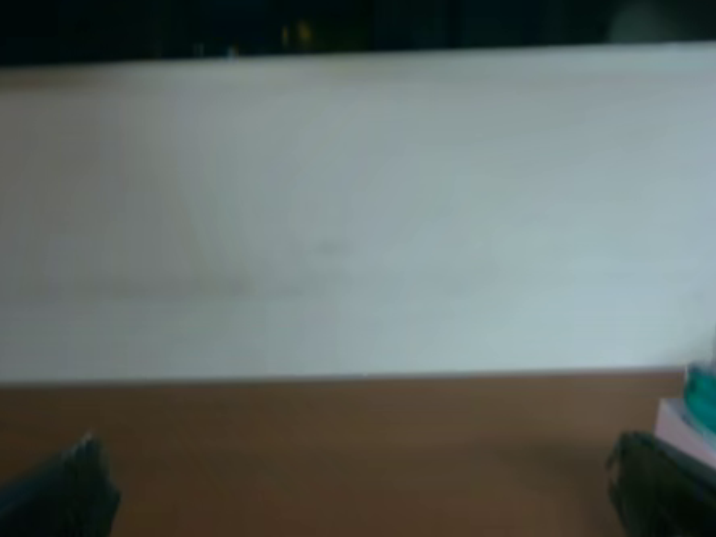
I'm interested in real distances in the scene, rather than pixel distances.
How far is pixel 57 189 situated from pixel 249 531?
0.461 m

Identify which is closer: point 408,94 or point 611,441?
point 611,441

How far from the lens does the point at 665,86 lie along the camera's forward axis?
1.905 feet

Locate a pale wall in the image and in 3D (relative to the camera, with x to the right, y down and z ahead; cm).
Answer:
(334, 228), at (-2.8, -4.8, 63.4)

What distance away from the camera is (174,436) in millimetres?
559

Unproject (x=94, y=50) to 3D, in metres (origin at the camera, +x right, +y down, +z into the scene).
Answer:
(-0.336, -0.278, 0.676)

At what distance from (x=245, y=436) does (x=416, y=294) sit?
0.852ft

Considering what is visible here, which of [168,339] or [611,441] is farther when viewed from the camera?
[168,339]

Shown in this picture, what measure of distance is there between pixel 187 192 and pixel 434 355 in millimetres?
364

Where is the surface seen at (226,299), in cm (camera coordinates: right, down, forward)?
(-16.4, 3.9, 66.0)

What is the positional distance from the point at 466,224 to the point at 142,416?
44.0cm

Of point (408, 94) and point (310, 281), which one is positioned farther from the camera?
point (310, 281)

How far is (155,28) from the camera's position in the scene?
668 mm

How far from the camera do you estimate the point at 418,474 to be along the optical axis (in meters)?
0.480

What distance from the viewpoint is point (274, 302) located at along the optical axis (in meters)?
0.659

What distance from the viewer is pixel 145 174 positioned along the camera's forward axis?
624mm

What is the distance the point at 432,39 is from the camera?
66.5 centimetres

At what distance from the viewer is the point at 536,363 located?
670 millimetres
